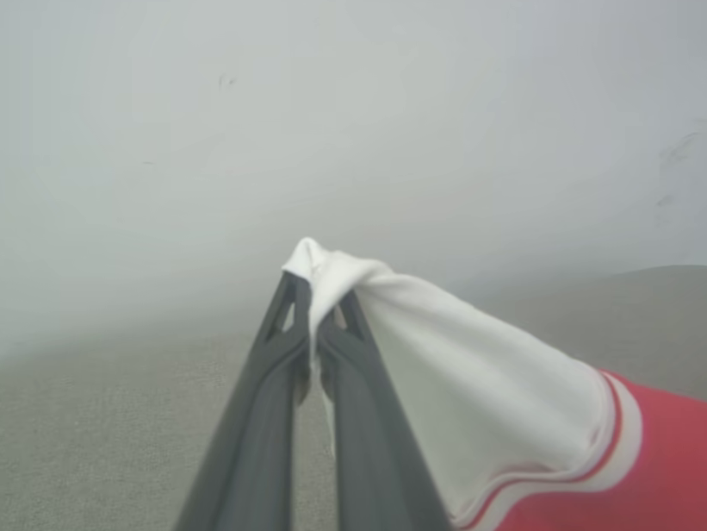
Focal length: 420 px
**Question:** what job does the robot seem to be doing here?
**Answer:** picking up or handling a cloth

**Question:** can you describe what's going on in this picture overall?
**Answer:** a dark two-fingered gripper is pinching a piece of white and red cloth near the middle of the view. behind it there's a plain grey surface and a pale, slightly marked background. the cloth hangs off toward the lower right.

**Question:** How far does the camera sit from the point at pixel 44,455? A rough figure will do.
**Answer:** approximately 332 mm

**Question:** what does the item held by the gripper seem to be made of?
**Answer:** it looks like soft fabric.

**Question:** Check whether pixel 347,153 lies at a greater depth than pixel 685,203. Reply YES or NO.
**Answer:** NO

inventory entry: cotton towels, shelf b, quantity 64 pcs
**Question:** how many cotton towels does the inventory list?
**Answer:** it lists 64 pcs.

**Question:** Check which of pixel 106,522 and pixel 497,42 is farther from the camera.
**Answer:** pixel 497,42

